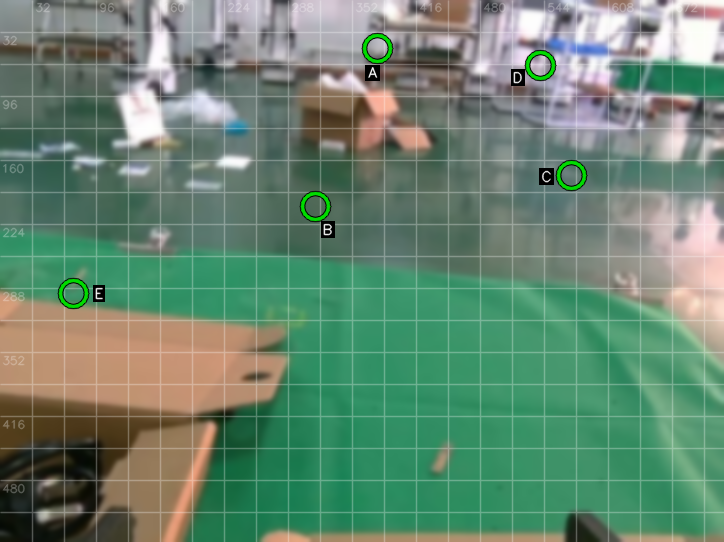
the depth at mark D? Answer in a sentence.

From the lens, mark D is about 5.39 m away.

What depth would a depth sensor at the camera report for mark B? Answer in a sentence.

From the lens, mark B is about 3.13 m away.

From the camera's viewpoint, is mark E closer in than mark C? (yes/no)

Yes

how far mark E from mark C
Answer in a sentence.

The vector from mark E to mark C has a length of 3.72 m.

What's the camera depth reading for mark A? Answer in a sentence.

Mark A has a depth from the camera of 5.64 m.

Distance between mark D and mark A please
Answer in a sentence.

Mark D and mark A are 1.45 m apart.

